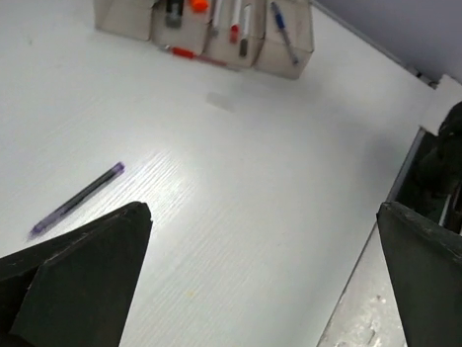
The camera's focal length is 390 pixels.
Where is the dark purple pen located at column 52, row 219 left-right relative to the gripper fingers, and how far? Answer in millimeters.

left by 222 millimeters

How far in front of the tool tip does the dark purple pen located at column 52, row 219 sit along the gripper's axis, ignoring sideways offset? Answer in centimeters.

12.1 centimeters

